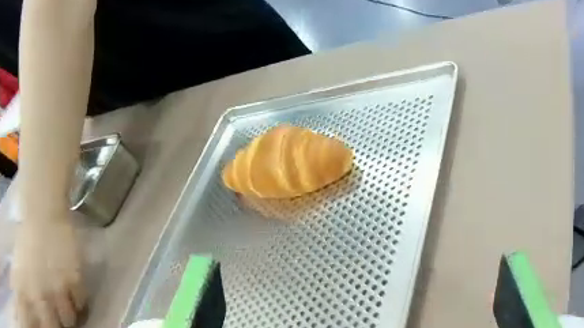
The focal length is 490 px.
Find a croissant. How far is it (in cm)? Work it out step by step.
Pixel: (290, 162)
Edges: (287, 125), (287, 198)
Apparent size = 198 - 125 = 73 px
True size ≈ 6.5 cm
Distance from the camera = focal length * true size / apparent size = 490 * 6.5 / 73 = 43.6 cm
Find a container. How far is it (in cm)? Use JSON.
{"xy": [108, 169], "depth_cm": 58.5}
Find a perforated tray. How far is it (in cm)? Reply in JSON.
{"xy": [320, 266], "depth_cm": 37.3}
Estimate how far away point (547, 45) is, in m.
0.410
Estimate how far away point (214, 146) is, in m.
0.567
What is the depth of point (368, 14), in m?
2.436
